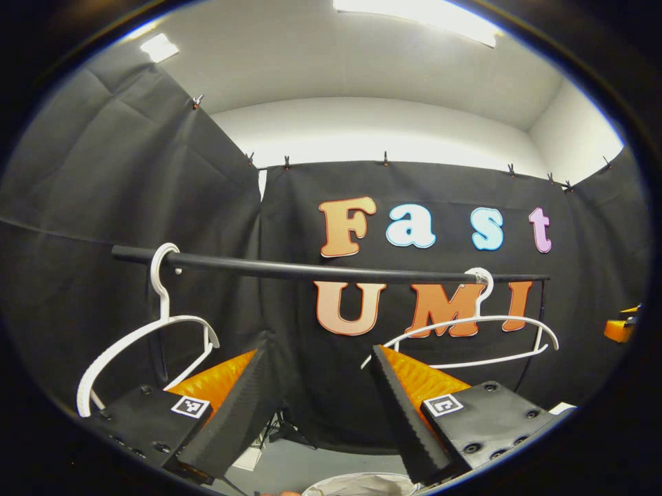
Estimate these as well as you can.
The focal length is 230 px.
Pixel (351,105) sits 1.7 m from the camera.
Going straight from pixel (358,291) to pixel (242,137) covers 1.8 m.
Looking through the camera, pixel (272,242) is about 1.2 m away.
